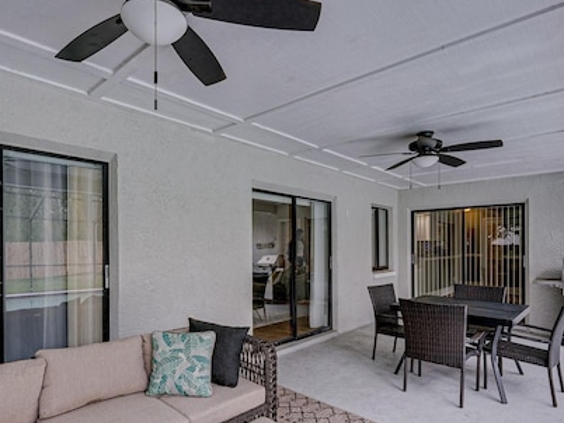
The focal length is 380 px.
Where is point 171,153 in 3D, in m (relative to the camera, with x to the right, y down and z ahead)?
(-1.07, -0.54, 3.60)

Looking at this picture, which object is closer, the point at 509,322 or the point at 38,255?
the point at 38,255

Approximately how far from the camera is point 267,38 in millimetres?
2272

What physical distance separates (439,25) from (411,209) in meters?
5.60

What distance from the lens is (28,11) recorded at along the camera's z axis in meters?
1.96

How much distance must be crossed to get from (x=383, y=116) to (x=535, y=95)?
1.11 m

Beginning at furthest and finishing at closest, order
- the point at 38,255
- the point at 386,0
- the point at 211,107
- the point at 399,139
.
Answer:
the point at 399,139 > the point at 211,107 > the point at 38,255 > the point at 386,0

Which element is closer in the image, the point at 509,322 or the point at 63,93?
the point at 63,93

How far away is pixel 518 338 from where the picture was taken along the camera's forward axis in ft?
17.6

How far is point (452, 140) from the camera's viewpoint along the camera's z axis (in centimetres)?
439

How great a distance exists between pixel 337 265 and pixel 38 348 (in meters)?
4.10

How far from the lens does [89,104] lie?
3019 mm

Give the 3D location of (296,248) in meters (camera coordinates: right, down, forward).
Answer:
(0.17, 0.54, 5.25)

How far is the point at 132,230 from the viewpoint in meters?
3.18

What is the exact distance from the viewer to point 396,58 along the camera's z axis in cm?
255

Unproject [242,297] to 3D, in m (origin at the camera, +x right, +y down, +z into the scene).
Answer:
(-0.47, 1.00, 4.18)

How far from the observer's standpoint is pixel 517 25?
7.43 feet

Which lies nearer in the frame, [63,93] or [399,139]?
[63,93]

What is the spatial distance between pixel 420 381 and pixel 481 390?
540 millimetres

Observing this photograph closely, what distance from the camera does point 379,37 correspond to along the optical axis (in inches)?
90.9

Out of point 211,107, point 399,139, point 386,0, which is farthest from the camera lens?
point 399,139

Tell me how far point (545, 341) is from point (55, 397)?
5.94 meters

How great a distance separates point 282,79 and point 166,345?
6.60 ft
